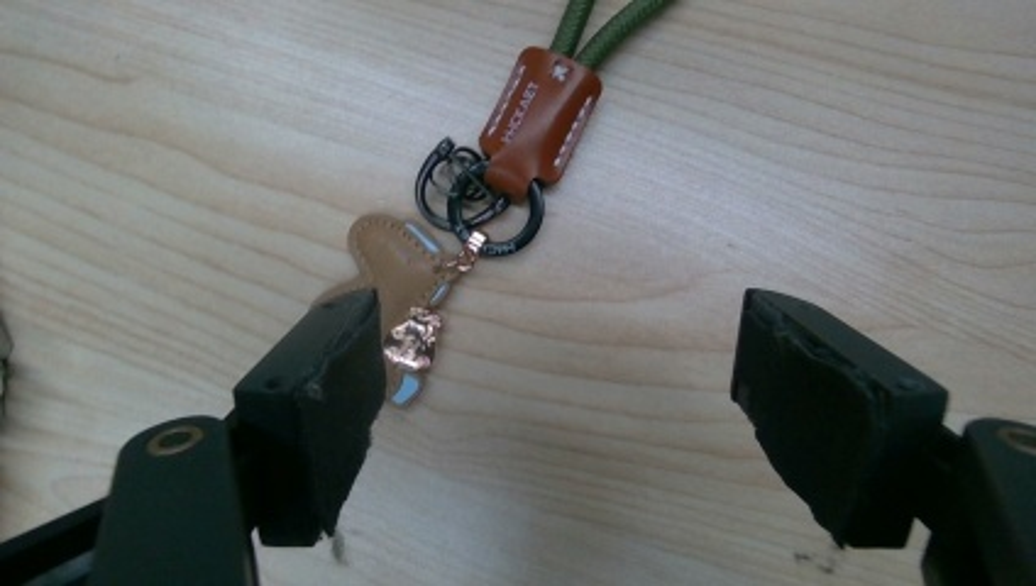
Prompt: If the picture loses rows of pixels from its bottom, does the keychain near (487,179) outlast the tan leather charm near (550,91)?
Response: No

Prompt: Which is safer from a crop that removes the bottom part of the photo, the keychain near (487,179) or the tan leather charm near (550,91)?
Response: The tan leather charm

